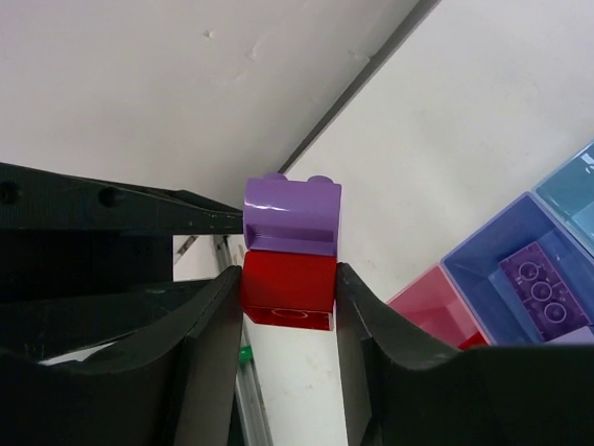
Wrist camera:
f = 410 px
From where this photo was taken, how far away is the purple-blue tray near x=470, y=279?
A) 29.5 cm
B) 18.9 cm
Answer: A
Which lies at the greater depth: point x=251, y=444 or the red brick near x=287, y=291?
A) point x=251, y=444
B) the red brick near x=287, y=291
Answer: A
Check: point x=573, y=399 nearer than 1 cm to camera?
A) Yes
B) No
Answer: B
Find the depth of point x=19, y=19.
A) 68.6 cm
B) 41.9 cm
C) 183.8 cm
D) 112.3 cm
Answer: B
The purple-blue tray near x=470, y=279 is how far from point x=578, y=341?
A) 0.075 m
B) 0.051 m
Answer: A
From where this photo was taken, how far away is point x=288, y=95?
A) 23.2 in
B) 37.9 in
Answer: A
